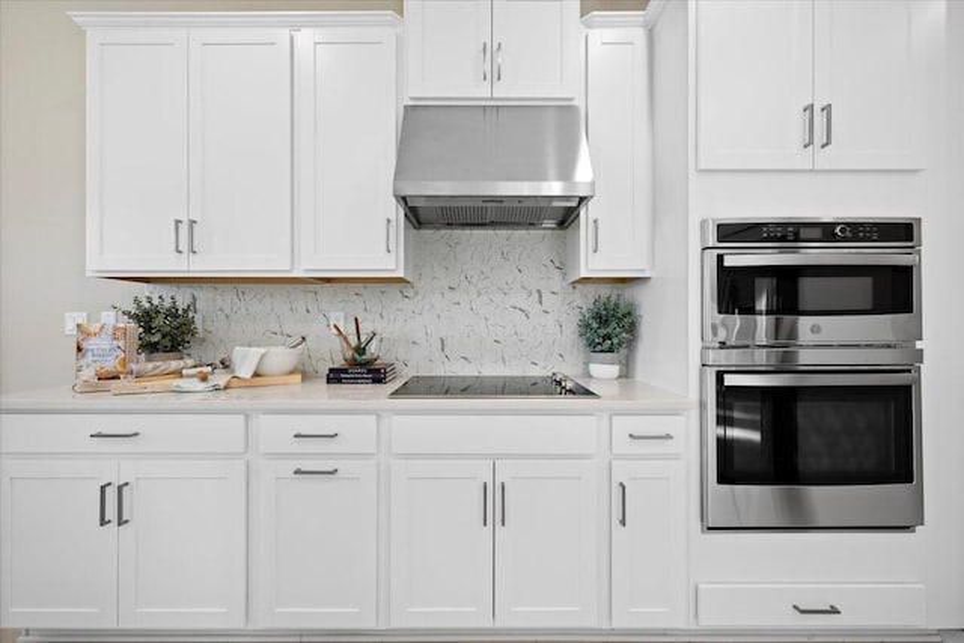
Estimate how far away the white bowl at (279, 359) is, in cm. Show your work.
Edges: (258, 362), (302, 362)
Actual size ≈ 18.4 cm
Size in the image = 302 - 258 = 44 px
Focal length ≈ 550 px
Distance = focal length · actual size / size in the image = 550 · 18.4 / 44 = 230.0 cm
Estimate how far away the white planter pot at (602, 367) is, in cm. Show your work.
Edges: (587, 365), (621, 365)
Actual size ≈ 15.0 cm
Size in the image = 621 - 587 = 34 px
Distance = focal length · actual size / size in the image = 550 · 15.0 / 34 = 242.6 cm
